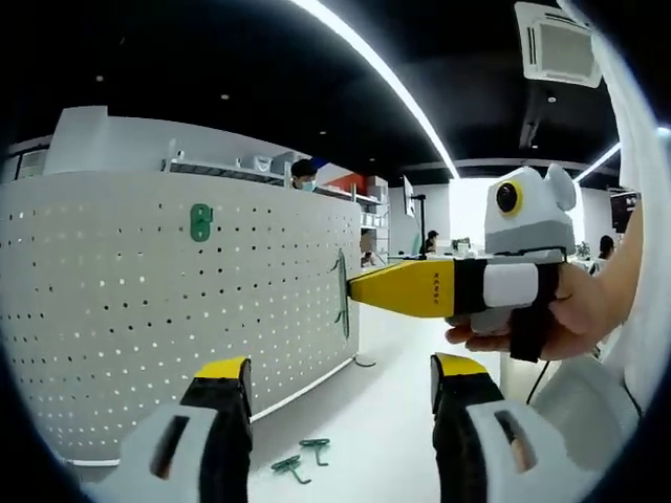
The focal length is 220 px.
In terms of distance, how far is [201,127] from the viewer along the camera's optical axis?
6.922 ft

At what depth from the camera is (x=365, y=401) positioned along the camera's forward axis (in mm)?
341

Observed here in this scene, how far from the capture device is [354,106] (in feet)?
8.23

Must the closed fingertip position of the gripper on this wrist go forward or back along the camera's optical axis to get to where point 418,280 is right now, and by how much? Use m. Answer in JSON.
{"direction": "back", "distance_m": 0.031}

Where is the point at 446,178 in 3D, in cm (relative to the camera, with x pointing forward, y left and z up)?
(470.1, -260.7, 187.6)

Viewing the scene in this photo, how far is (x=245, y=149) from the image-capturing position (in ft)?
8.85

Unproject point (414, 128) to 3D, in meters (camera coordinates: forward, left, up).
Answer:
(3.050, -1.246, 2.092)

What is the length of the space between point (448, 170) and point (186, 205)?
5473 millimetres

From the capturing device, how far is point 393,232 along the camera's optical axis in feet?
16.76

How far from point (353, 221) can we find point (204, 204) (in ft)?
1.03

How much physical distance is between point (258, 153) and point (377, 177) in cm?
281.0

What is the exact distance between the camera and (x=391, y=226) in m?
5.14

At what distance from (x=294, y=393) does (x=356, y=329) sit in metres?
0.22

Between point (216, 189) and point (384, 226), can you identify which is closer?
point (216, 189)

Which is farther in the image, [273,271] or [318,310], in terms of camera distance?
[318,310]

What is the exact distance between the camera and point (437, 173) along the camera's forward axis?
4.76 meters

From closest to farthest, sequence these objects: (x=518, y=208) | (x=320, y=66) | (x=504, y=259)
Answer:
1. (x=504, y=259)
2. (x=518, y=208)
3. (x=320, y=66)

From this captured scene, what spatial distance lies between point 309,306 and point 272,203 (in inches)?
7.28

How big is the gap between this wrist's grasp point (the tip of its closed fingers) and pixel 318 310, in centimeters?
27.7

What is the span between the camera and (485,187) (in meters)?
4.29

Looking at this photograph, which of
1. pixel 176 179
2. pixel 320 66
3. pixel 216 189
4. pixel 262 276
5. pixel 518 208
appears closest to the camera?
pixel 518 208

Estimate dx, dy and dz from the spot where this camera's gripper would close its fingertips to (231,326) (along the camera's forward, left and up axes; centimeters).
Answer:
(13.3, 13.9, -4.2)

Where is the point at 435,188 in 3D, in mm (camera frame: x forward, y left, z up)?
(4956, -2408, 1685)

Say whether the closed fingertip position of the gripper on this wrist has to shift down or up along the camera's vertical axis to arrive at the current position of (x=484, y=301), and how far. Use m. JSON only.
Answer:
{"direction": "up", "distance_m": 0.029}

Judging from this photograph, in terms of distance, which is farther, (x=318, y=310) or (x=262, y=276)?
(x=318, y=310)

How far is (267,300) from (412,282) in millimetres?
258

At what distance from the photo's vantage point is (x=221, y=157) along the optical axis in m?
2.42
